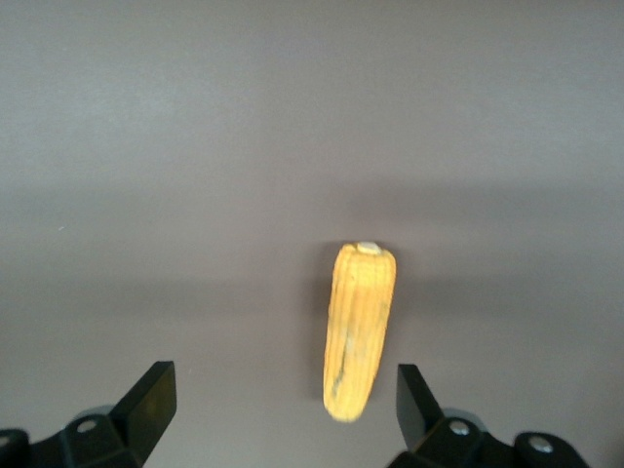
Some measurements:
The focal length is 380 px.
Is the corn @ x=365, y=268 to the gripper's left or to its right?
right

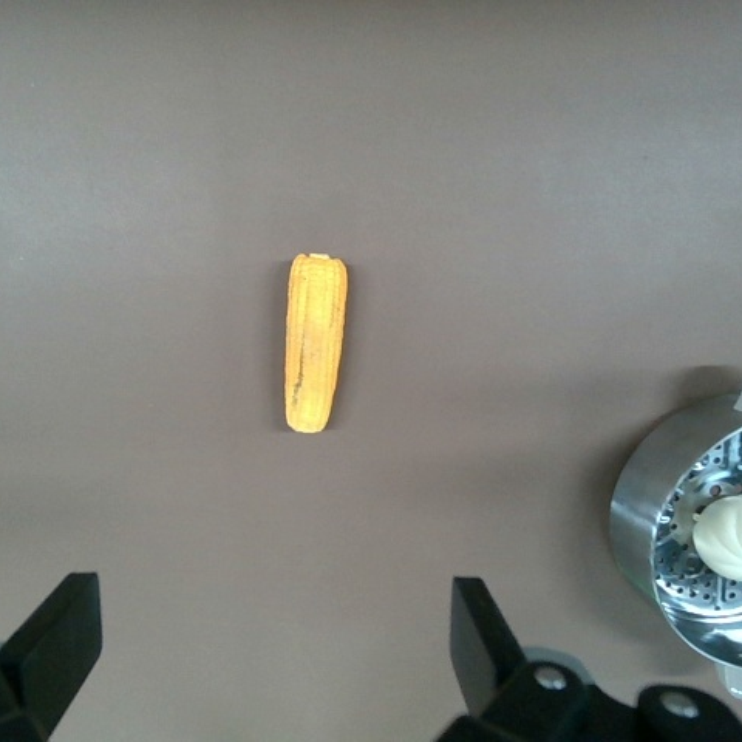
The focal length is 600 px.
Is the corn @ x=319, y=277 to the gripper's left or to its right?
right

